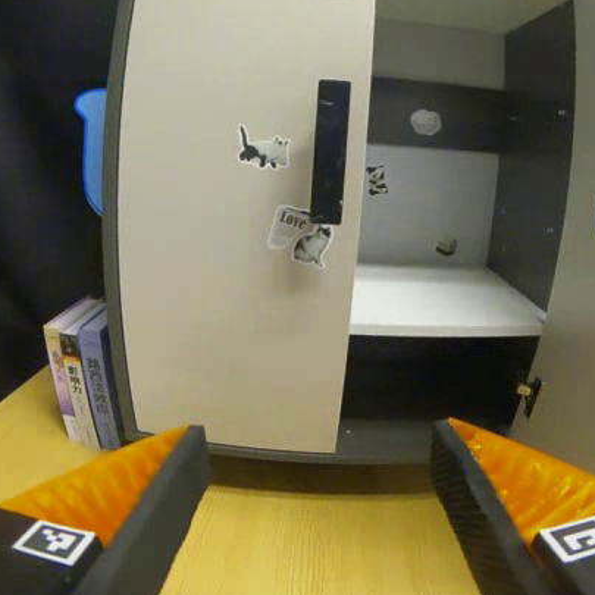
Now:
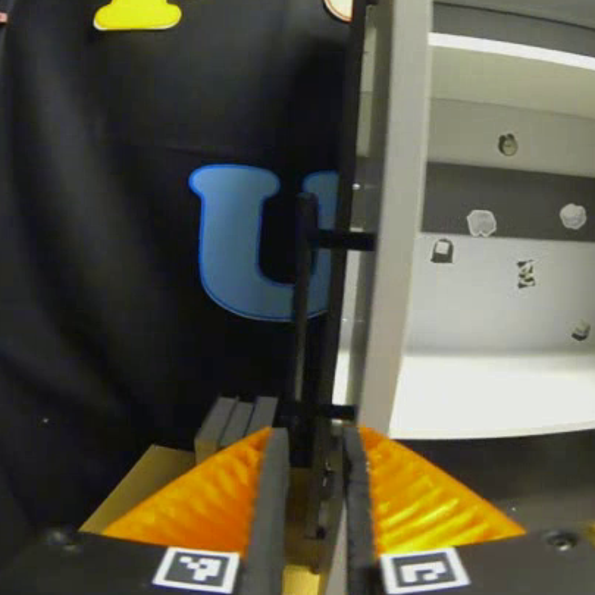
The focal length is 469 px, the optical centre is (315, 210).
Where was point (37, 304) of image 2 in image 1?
out of view
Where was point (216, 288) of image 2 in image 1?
[97, 201]
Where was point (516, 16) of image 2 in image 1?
out of view
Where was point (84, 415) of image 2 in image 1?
out of view
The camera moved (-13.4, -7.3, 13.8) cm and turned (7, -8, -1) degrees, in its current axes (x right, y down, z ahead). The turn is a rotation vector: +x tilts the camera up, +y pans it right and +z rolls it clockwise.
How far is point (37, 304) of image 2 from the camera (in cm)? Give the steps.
In image 1: out of view, so can't triangulate
Estimated depth ≈ 73.0 cm
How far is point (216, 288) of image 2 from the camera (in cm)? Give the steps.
In image 1: (97, 201)
Lens distortion: too large to triangulate
Estimated depth ≈ 73.3 cm
